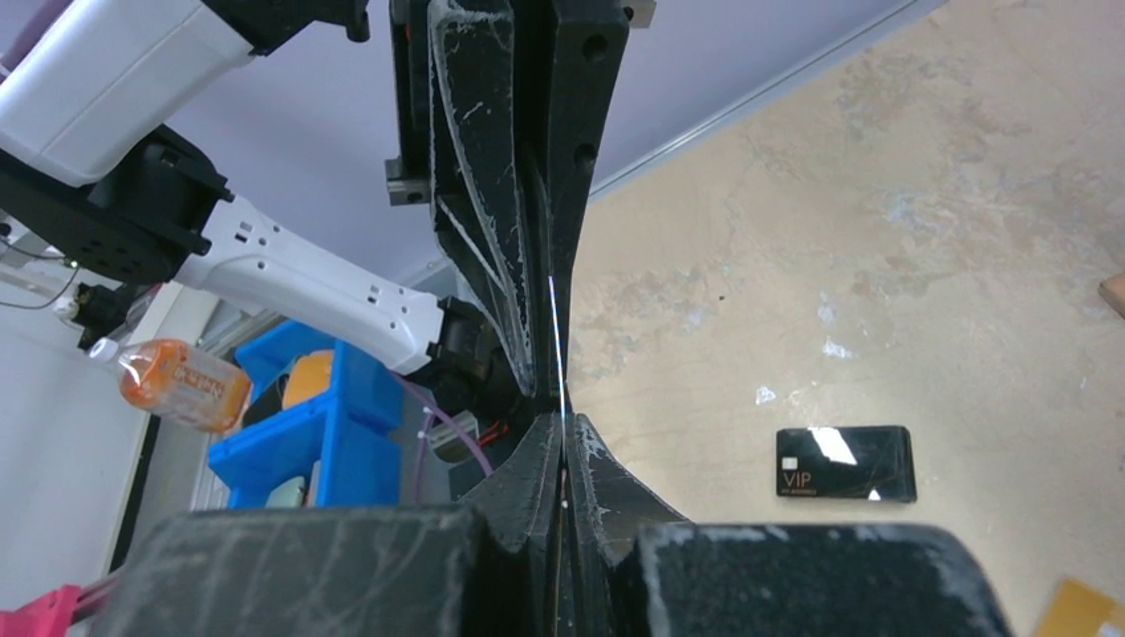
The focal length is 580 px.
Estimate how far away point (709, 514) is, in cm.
47.4
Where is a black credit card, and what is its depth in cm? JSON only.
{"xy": [837, 461], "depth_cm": 43.3}
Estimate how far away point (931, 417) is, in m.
0.426
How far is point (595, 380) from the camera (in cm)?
59.9
